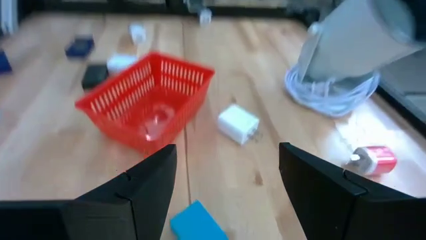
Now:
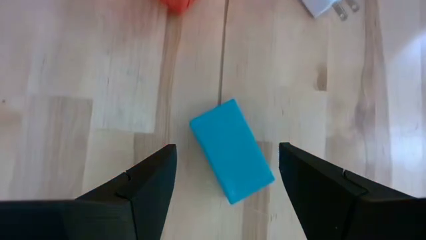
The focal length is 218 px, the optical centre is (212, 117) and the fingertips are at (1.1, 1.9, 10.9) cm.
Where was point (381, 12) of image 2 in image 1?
[278, 134]
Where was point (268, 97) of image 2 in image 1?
[224, 196]
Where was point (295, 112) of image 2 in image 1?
[246, 203]
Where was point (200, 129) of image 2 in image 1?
[176, 223]
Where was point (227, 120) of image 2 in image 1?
[195, 214]
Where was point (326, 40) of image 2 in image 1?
[252, 155]
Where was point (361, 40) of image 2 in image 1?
[274, 151]
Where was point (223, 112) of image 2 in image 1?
[193, 210]
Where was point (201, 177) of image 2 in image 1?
out of view
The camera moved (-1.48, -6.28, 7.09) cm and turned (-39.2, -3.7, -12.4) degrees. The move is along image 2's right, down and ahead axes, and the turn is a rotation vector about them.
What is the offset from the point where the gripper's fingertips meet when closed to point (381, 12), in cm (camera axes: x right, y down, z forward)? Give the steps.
Same point in image 1: (278, 134)
Lens distortion: small
Corrected for the turn = (278, 134) rotated by (39.2, 3.7, 12.4) degrees = (321, -13)
Disparity in x = 321 - 381 = -60 px
Pixels from centre = 321 - 212 = 109 px
Depth = (focal length · move right - pixels from centre · move ahead) / disparity = (218 · (-1.48) - 109 · 7.09) / (-60) = (-322.64 - 772.81) / (-60) = -1095.45 / (-60) = 18.3 cm
Right of the camera ≈ 14.4 cm
Down from the camera ≈ -9.0 cm
From the fingertips = (right, down, depth) - fingertips = (14.4, -9.0, 18.3) - (1.1, 1.9, 10.9) = (13.3, -10.9, 7.4) cm
Between the fingers? no
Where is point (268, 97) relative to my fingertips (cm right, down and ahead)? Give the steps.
Same point in image 1: (224, 196)
Lens distortion: small
Corrected for the turn = (224, 196) rotated by (39.2, 3.7, 12.4) degrees = (238, 44)
Disparity in y = 44 - 97 = -53 px
Pixels from centre = 44 - 117 = -73 px
Depth = (focal length · move down - pixels from centre · move ahead) / disparity = (218 · (-6.28) - (-73) · 7.09) / (-53) = (-1369.04 - (-517.57)) / (-53) = -851.47 / (-53) = 16.1 cm
Right of the camera = (x - centre x) · depth / focal length = (268 - 212) · 16.1 / 218 = 4.1 cm
Down from the camera = (y - centre y) · depth / focal length = (97 - 117) · 16.1 / 218 = -1.5 cm
From the fingertips = (right, down, depth) - fingertips = (4.1, -1.5, 16.1) - (1.1, 1.9, 10.9) = (3.0, -3.4, 5.2) cm
Between the fingers? no
